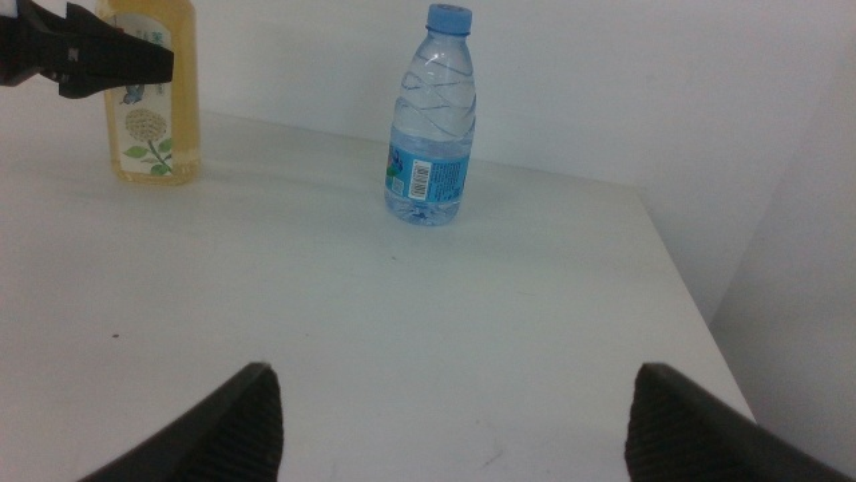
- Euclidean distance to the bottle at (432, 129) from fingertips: 35.2 cm
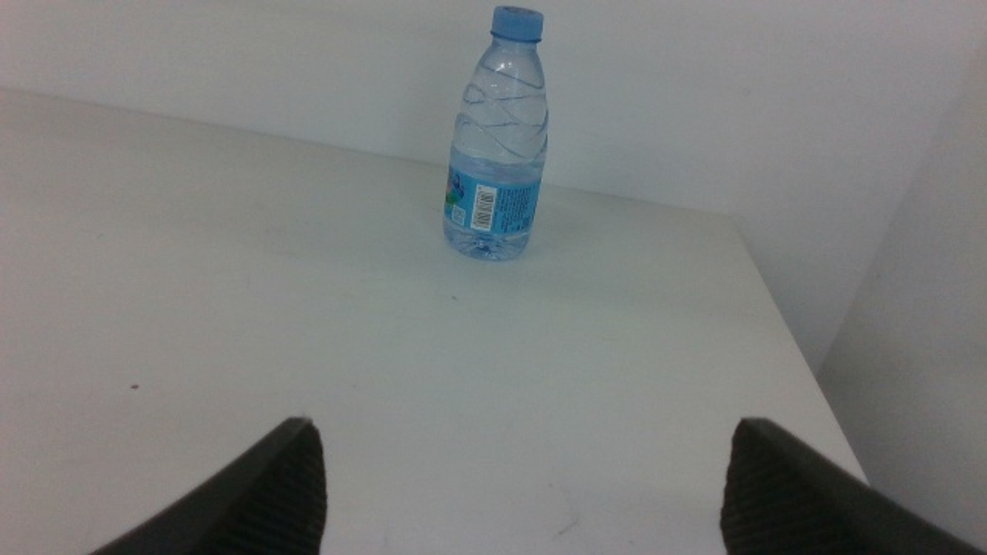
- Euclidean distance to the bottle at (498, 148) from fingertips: 35.3 cm
